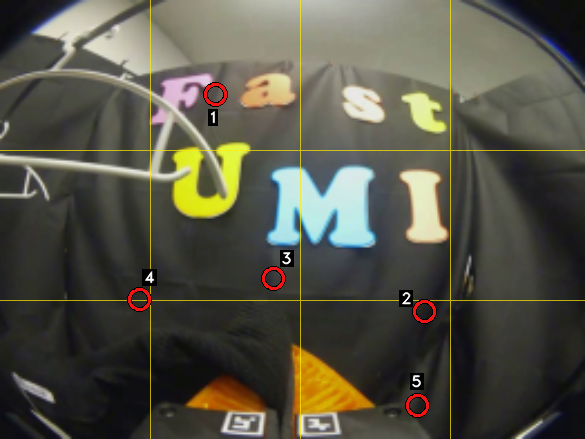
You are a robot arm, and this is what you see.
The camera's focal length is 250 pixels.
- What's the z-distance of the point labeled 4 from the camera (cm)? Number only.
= 74
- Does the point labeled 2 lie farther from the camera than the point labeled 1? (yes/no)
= no
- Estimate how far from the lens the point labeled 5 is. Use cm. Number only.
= 55
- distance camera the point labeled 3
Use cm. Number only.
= 75
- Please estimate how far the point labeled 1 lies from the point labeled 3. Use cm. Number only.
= 92
